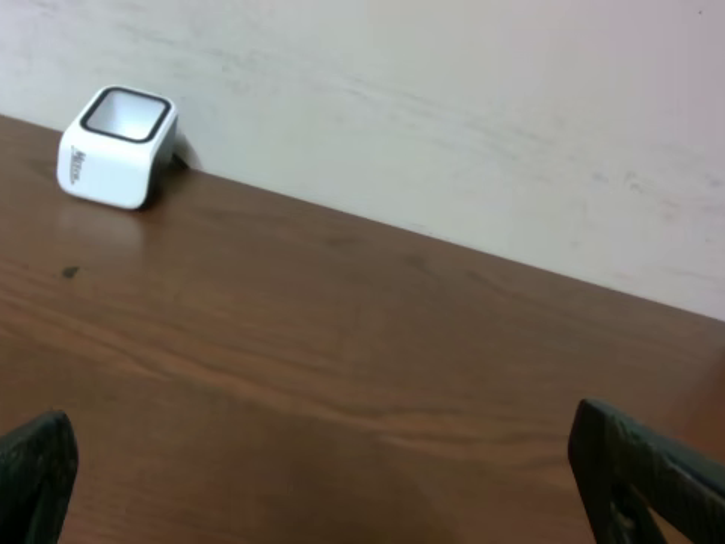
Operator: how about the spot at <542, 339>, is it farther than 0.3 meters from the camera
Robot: yes
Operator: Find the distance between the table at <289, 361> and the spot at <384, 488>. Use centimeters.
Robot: Straight line: 11.2 centimeters.
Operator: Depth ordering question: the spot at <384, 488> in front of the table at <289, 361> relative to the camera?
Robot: yes
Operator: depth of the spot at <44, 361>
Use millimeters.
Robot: About 285 millimeters from the camera.
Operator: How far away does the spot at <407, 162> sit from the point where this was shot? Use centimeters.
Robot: 59.5 centimeters from the camera.
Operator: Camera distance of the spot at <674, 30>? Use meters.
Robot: 0.536 meters.
